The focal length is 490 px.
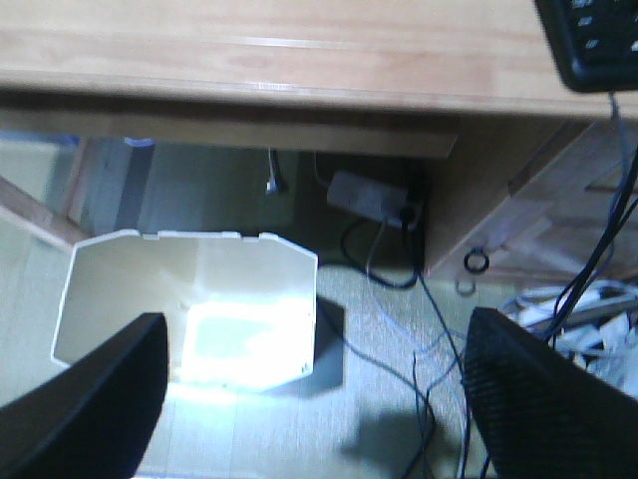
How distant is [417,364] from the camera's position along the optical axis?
104.3 cm

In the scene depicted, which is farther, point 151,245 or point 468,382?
point 151,245

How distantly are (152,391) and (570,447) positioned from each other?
80 mm

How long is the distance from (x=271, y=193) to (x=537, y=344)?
3.519ft

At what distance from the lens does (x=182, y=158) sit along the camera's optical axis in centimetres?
118.8

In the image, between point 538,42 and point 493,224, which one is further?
point 493,224

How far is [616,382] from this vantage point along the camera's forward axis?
0.98 metres

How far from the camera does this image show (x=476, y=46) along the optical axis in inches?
15.77

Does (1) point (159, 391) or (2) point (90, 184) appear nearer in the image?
(1) point (159, 391)

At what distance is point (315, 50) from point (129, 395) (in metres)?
0.35

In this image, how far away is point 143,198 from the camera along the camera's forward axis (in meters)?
1.16

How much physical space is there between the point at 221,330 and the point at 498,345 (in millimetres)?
930

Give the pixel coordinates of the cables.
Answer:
(383, 281)

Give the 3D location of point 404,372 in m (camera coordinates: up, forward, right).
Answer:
(-0.312, 1.038, 0.175)

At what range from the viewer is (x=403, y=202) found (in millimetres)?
1114

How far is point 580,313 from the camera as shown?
3.340ft

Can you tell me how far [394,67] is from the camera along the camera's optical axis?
1.292ft

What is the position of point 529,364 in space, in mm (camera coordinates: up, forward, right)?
(-26, 91, 38)
